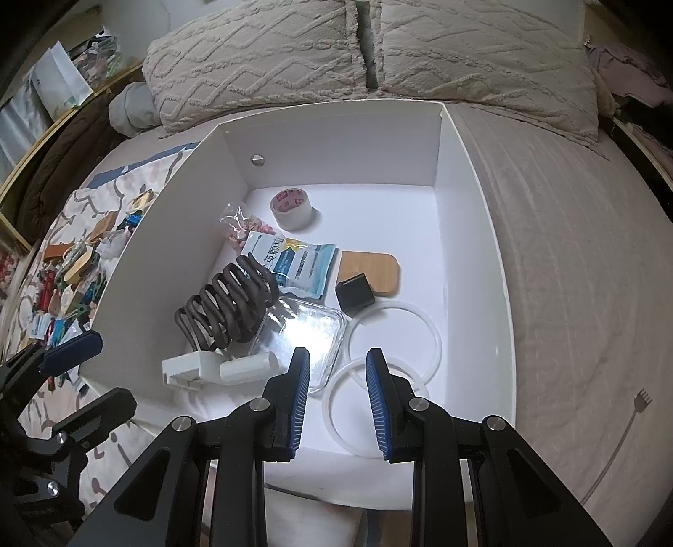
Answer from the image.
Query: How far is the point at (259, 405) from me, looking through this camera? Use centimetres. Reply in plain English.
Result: Approximately 7.6 cm.
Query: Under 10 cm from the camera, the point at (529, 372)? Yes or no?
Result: no
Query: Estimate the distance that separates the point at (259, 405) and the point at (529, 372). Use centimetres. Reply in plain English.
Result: ~23.6 cm
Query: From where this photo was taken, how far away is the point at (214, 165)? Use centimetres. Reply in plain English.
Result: 25.8 cm from the camera.
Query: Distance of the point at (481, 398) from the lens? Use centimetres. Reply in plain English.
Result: 10.8 cm.
